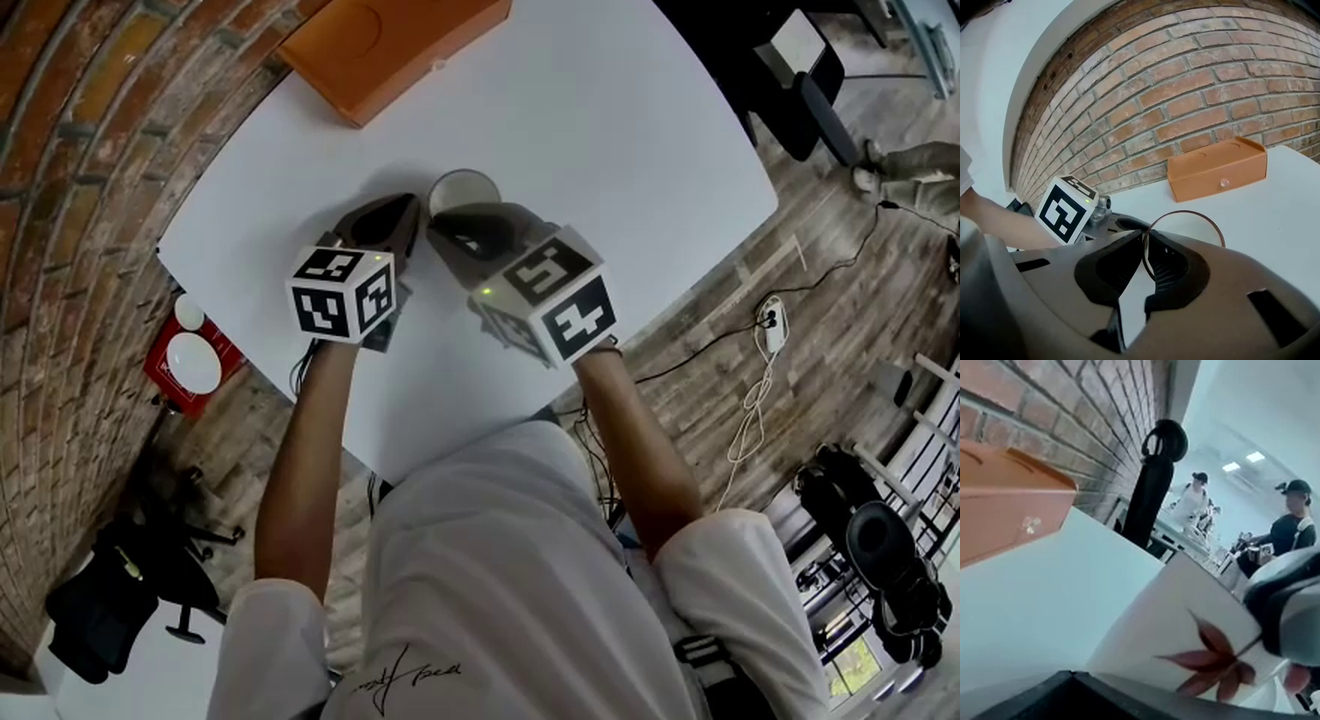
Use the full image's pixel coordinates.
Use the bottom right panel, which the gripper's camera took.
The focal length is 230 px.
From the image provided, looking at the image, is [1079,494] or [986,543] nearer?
[986,543]

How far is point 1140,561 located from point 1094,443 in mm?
435

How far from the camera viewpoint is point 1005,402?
26.0 cm

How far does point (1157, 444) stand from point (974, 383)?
848 mm

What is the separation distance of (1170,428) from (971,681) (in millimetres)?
983

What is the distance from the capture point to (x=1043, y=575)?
20.8cm

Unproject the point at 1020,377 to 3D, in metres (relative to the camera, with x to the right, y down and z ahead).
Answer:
(-0.150, -0.240, 0.258)

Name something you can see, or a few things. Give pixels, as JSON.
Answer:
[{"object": "cup", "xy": [1173, 626]}]

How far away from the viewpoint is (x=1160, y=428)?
0.937 m

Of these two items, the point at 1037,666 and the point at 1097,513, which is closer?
the point at 1037,666

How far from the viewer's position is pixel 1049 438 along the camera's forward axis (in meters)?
0.425

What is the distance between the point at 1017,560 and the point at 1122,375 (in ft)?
2.069

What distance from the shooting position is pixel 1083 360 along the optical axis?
0.379 m

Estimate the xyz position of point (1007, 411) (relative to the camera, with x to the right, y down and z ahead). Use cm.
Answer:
(-18.0, -19.7, 27.2)

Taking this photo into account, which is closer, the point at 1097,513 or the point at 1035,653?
the point at 1035,653

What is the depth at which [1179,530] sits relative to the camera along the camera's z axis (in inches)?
72.70

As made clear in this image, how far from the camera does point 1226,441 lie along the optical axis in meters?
3.142

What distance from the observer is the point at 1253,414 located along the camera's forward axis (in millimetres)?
2709
